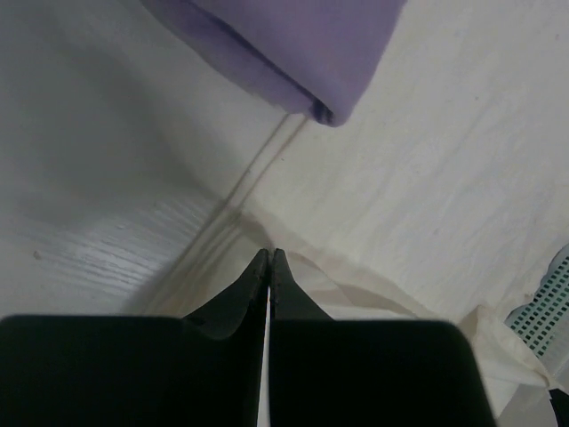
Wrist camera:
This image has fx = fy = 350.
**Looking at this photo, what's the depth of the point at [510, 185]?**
33.3 centimetres

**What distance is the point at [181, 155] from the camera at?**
13.3 centimetres

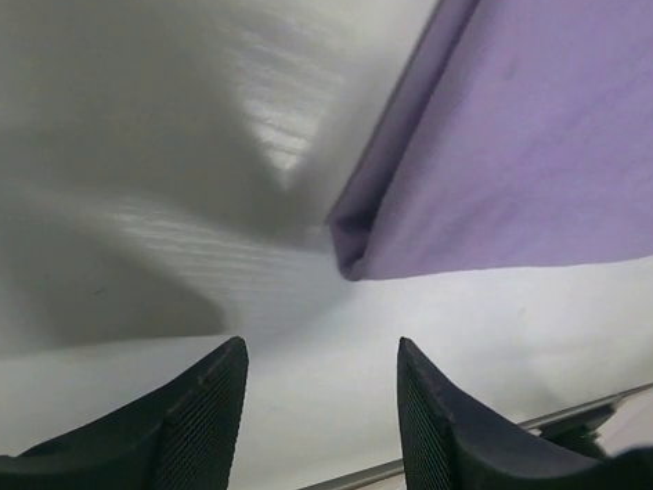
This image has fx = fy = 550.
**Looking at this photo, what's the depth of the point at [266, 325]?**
15.8 centimetres

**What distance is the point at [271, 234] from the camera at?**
13.4 centimetres

